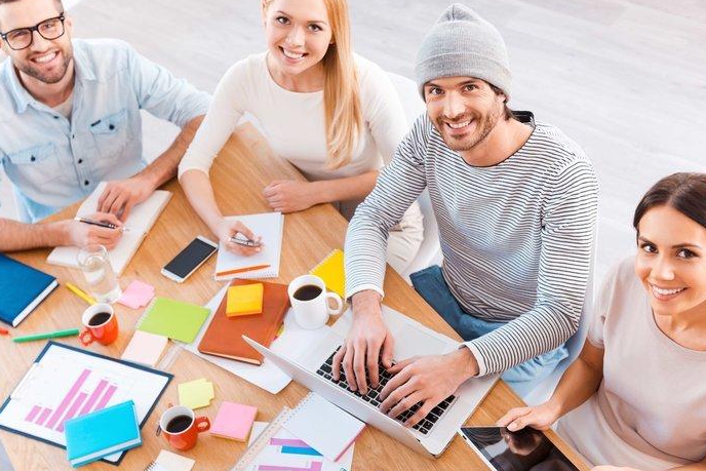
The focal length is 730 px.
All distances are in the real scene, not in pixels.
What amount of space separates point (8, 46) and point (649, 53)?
9.87ft

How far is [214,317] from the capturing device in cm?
176

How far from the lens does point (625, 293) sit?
1.58m

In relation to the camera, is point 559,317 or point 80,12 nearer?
point 559,317

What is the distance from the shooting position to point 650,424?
1615 millimetres

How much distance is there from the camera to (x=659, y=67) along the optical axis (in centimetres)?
364

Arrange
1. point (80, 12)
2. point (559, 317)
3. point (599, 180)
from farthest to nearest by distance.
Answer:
point (80, 12) → point (599, 180) → point (559, 317)

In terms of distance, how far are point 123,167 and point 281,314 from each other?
3.66 ft

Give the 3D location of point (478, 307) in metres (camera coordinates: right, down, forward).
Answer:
(0.35, 0.20, 2.04)

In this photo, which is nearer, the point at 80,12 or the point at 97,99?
the point at 97,99

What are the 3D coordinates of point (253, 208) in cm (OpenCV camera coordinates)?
(-28, -7, 204)

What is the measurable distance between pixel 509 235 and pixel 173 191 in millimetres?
980

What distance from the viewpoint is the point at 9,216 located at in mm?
3226

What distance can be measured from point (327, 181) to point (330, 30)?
0.42 m

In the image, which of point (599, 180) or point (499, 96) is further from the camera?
point (599, 180)

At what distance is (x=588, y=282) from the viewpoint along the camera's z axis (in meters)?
1.68

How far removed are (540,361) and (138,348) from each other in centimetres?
101

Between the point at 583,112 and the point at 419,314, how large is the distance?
2.10m

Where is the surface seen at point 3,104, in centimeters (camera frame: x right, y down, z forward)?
(-104, -39, 215)

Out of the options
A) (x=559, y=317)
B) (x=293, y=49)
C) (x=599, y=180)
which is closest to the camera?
(x=559, y=317)

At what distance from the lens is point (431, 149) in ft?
6.05

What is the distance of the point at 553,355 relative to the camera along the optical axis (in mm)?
1902

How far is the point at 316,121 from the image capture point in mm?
2137
